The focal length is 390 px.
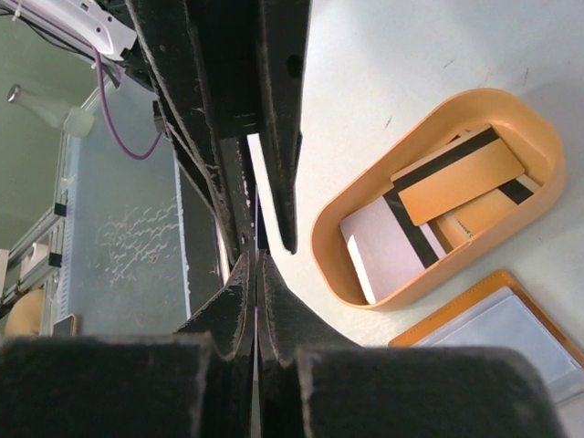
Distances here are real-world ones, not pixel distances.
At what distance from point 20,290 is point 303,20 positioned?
3.038ft

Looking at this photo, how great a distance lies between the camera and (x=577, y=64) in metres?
0.301

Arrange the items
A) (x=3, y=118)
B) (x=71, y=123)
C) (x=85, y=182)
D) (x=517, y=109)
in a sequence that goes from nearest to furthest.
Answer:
(x=517, y=109)
(x=85, y=182)
(x=71, y=123)
(x=3, y=118)

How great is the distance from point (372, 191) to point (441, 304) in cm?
10.9

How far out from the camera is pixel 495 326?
271mm

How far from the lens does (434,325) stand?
0.986 feet

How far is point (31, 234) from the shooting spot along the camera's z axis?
0.862 m

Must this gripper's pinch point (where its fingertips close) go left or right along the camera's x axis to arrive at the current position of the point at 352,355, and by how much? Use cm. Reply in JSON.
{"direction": "right", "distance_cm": 1.9}

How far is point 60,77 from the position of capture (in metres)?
1.333

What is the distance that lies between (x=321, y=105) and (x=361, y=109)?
0.055 m

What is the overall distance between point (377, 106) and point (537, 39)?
5.35 inches

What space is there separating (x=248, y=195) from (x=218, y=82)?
304mm

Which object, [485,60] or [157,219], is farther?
[157,219]

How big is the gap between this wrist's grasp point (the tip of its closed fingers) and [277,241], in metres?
0.281

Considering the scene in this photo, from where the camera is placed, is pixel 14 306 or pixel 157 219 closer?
pixel 157 219

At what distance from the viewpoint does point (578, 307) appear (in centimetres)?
26.0

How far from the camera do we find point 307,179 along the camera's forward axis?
0.428m

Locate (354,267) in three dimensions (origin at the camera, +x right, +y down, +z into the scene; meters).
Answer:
(0.054, 0.043, 0.354)

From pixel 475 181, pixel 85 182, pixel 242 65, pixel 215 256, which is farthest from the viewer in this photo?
pixel 85 182

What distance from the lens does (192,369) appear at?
32 millimetres

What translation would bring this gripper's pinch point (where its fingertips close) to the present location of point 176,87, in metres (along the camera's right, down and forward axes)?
(-0.032, -0.069, 0.002)

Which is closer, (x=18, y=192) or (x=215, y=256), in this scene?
(x=215, y=256)

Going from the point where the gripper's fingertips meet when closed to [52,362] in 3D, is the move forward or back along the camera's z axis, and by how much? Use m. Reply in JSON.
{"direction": "back", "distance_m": 0.118}

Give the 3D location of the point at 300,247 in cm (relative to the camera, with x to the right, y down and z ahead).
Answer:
(0.8, 3.0, 40.8)

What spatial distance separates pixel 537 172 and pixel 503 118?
0.157 ft

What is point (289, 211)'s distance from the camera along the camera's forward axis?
0.567 ft

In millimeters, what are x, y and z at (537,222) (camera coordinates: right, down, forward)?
(170, 2, 287)
